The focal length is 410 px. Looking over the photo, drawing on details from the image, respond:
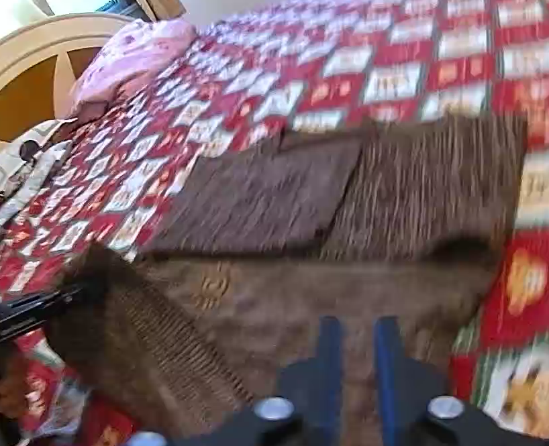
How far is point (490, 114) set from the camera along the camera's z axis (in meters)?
0.365

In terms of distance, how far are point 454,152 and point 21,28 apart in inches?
70.71

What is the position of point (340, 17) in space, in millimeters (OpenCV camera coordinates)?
(139, -483, 878)

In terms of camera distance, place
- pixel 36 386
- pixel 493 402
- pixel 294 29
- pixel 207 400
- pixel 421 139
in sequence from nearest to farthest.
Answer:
1. pixel 493 402
2. pixel 207 400
3. pixel 421 139
4. pixel 36 386
5. pixel 294 29

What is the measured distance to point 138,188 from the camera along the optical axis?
69.4 cm

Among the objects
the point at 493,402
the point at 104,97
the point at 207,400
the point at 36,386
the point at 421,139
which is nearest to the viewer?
the point at 493,402

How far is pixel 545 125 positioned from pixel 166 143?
0.678 metres

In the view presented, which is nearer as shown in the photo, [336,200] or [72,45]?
[336,200]

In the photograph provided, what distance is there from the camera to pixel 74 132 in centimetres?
146.5

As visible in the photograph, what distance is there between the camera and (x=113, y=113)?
1.298 m

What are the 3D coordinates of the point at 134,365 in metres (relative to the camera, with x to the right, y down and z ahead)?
(-0.120, 0.117, 0.318)

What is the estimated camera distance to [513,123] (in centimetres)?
31.4

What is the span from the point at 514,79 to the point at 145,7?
1.994m

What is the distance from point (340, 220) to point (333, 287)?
0.072m

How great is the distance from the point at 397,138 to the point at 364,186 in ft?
0.229

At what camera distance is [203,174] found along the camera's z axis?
1.783 ft

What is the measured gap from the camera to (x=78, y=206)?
794mm

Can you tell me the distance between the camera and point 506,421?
0.531 ft

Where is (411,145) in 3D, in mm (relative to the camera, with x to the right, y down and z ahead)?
(131, -75, 378)

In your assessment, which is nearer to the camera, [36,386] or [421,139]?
[421,139]

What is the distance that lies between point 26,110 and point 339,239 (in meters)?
1.591

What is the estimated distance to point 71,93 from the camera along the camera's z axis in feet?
4.909

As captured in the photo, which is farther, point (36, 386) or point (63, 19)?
point (63, 19)
